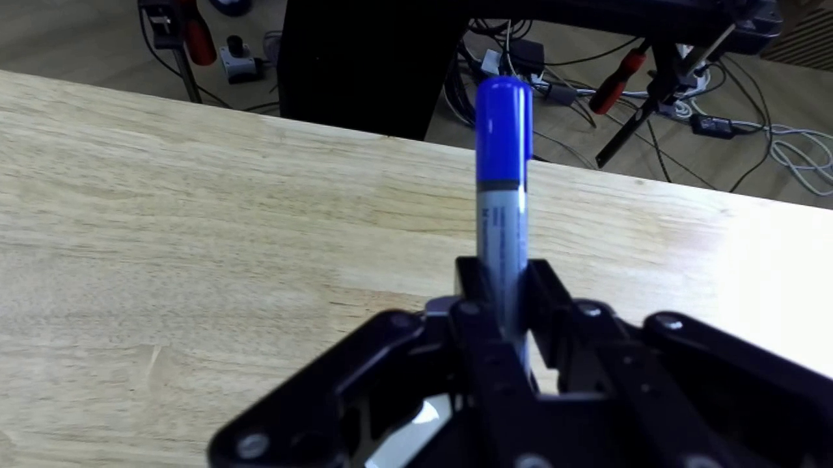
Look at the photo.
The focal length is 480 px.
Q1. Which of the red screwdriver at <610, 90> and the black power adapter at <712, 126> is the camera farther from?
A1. the black power adapter

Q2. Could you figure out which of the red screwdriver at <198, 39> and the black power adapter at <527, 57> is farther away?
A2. the black power adapter

